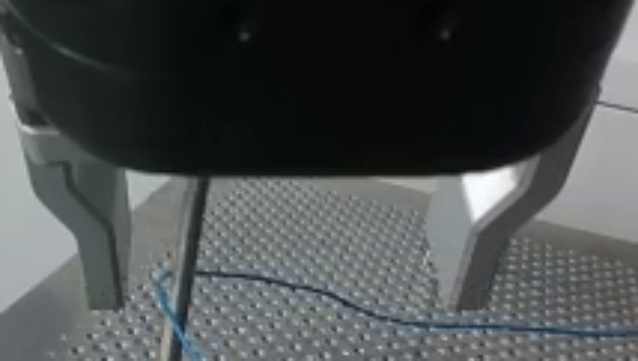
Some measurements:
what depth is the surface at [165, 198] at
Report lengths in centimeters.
~78.5 cm
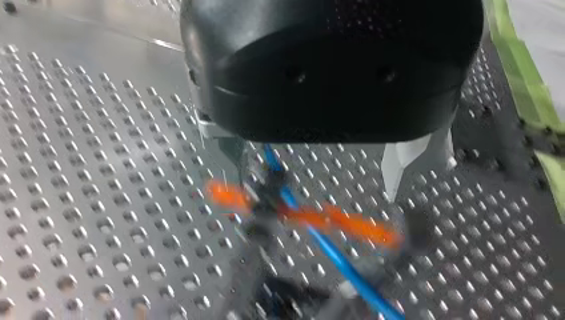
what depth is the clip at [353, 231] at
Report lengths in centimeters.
~27.6 cm
